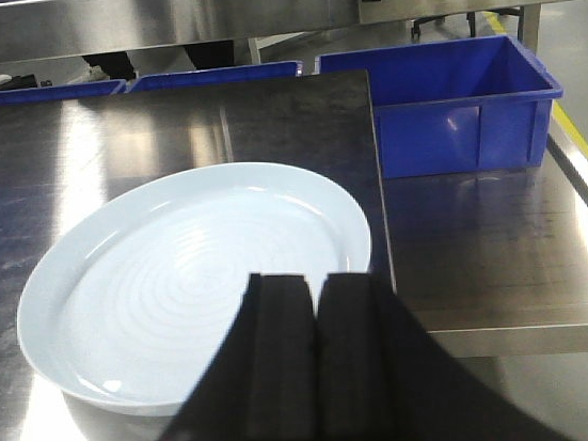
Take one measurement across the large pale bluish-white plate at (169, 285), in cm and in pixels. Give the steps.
True size: about 18.0 cm
Edge pixels: (46, 377), (320, 175)
Apparent size = sqrt((320 - 46)^2 + (377 - 175)^2) = 340 px
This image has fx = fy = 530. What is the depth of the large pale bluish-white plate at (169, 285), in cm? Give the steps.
Depth = focal length * true size / apparent size = 530 * 18.0 / 340 = 28.1 cm
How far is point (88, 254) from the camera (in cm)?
32.0
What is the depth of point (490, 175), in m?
1.110
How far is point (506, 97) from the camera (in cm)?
102.0
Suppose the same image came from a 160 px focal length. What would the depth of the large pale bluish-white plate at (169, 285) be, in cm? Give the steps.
Depth = focal length * true size / apparent size = 160 * 18.0 / 340 = 8.5 cm
